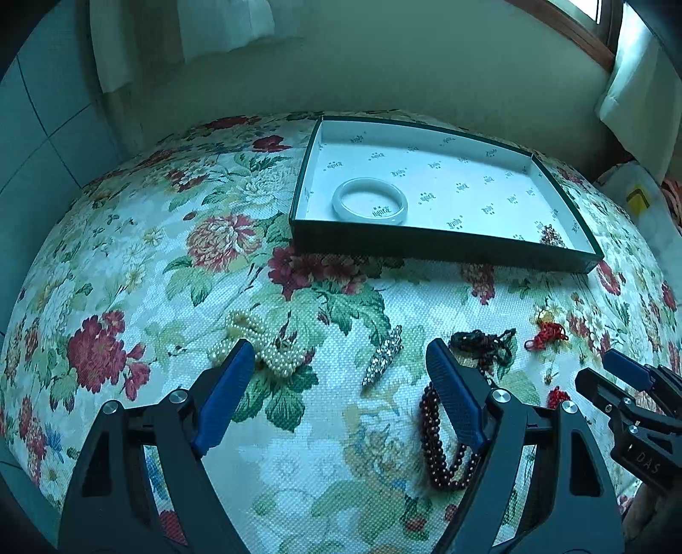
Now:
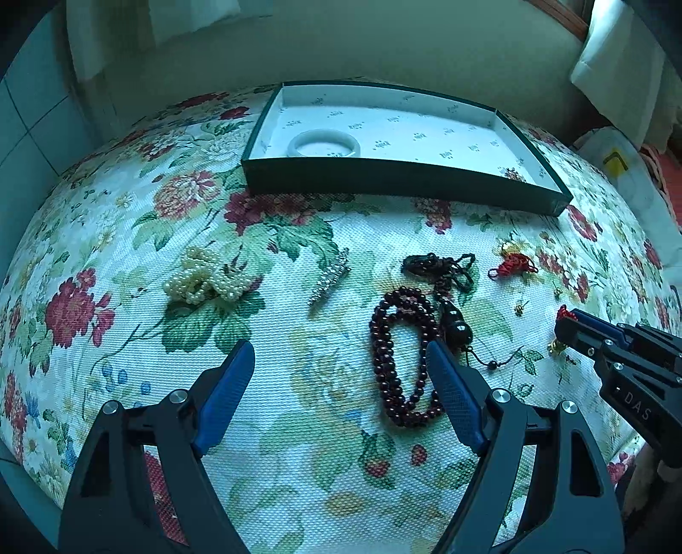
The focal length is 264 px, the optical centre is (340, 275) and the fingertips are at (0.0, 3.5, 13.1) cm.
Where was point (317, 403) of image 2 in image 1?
[368, 473]
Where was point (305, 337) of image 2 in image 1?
[358, 414]
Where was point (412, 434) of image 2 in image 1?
[448, 496]
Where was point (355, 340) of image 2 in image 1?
[405, 417]
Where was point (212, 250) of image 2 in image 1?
[258, 316]
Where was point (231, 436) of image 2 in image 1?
[284, 500]
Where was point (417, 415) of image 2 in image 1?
[455, 483]
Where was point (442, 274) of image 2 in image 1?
[486, 352]
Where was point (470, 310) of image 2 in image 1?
[507, 383]
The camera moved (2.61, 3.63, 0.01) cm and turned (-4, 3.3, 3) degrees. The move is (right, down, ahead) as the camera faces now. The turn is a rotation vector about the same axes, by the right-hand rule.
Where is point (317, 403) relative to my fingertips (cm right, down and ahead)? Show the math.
In image 1: (368, 473)
Lens distortion: too large to triangulate
Estimated depth ≈ 12.6 cm
Right of the camera ≈ -1.2 cm
Down from the camera ≈ 6.7 cm
From the fingertips = (right, down, depth) - fingertips = (-1.2, 6.7, 12.6) - (0.0, 3.5, 13.1) = (-1.2, 3.2, -0.5) cm
Between the fingers? no
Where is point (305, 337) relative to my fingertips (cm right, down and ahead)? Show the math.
In image 1: (358, 414)
Lens distortion: too large to triangulate
Estimated depth ≈ 14.5 cm
Right of the camera = (x - centre x) × depth / focal length = (305 - 340) × 14.5 / 264 = -1.9 cm
Down from the camera = (y - centre y) × depth / focal length = (337 - 275) × 14.5 / 264 = 3.4 cm
From the fingertips = (right, down, depth) - fingertips = (-1.9, 3.4, 14.5) - (0.0, 3.5, 13.1) = (-1.9, -0.1, 1.4) cm
Between the fingers? maybe
